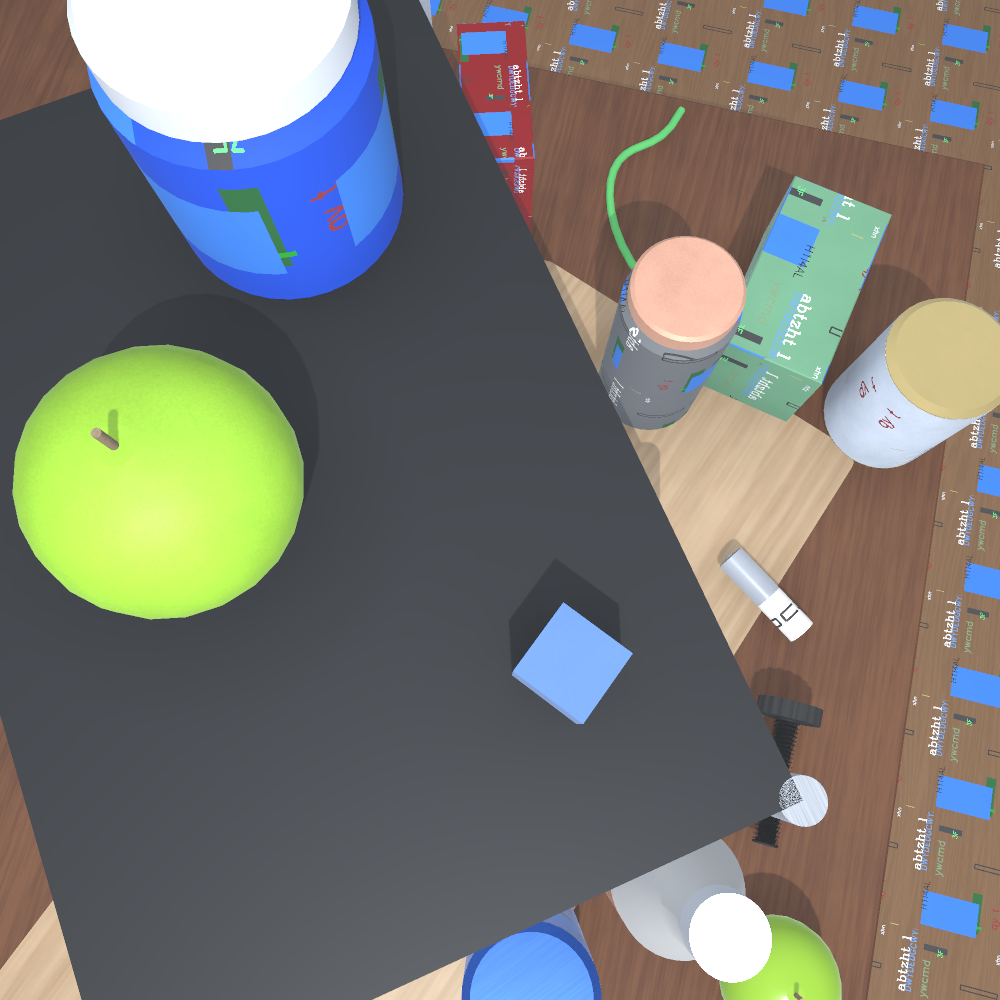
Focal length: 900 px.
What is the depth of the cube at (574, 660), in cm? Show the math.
Actual size ≈ 2.5 cm
Opposite edges: (545, 700), (598, 628)
Size in the image = √((598 − 545)² + (700 − 628)²) = 89 px
Distance = focal length × actual size ÷ size in the image = 900 × 2.5 ÷ 89 = 25.3 cm
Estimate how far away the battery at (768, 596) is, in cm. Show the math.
Actual size ≈ 6.6 cm
Opposite edges: (728, 555), (803, 633)
Size in the image = √((803 − 728)² + (633 − 555)²) = 108 px
Distance = focal length × actual size ÷ size in the image = 900 × 6.6 ÷ 108 = 55.0 cm
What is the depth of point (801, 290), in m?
0.561
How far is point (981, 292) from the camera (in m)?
1.540
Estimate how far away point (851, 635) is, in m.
0.584
